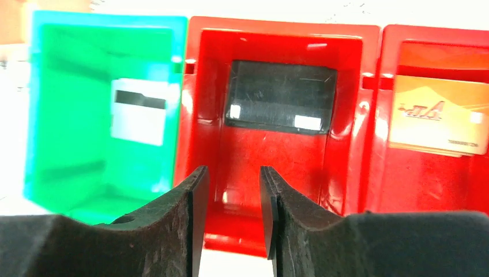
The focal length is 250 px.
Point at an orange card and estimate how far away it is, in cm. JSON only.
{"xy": [435, 115], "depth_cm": 19.6}
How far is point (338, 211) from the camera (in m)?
0.16
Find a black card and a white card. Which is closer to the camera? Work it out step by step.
Black card: at (281, 97), depth ≈ 22.2 cm
White card: at (138, 111), depth ≈ 24.9 cm
Depths: 22.2 < 24.9
Answer: black card
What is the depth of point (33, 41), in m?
0.18
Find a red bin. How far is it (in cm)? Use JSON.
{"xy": [198, 69], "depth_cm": 16.4}
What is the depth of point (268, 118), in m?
0.22
